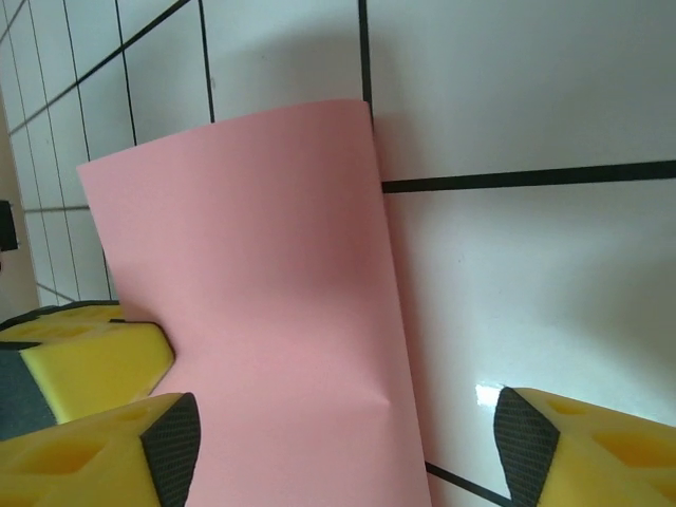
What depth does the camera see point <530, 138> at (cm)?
10.8
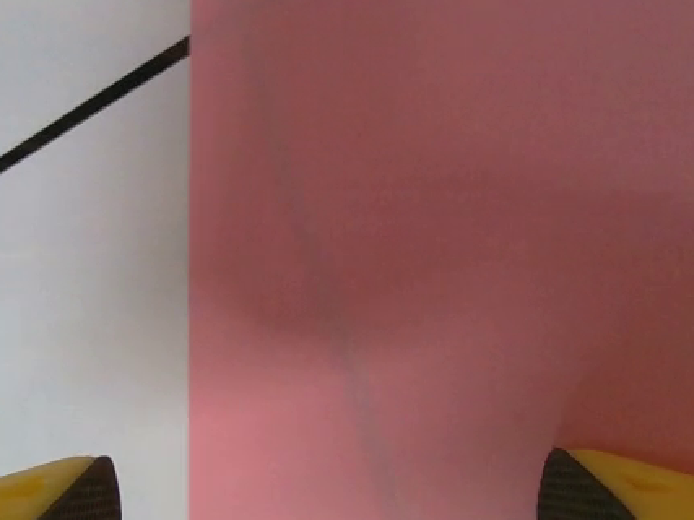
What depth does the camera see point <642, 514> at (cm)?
7.1
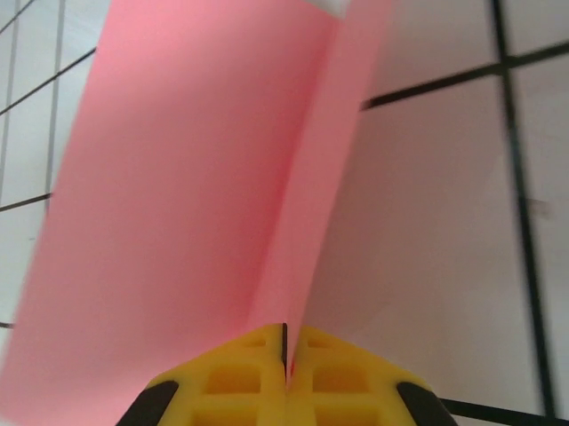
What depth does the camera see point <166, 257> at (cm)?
15.4
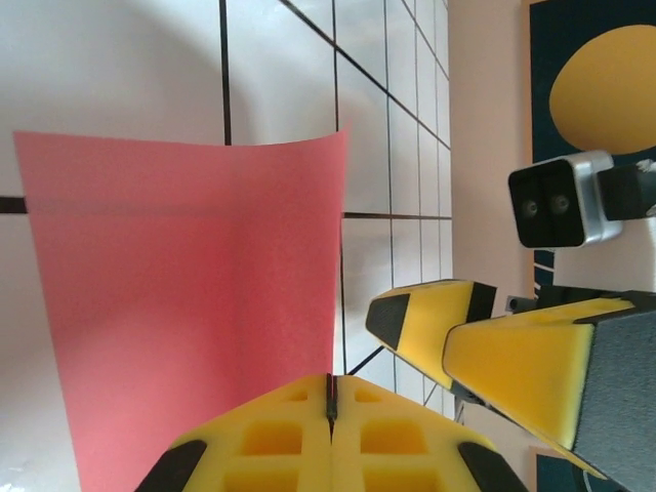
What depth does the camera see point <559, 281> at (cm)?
19.1
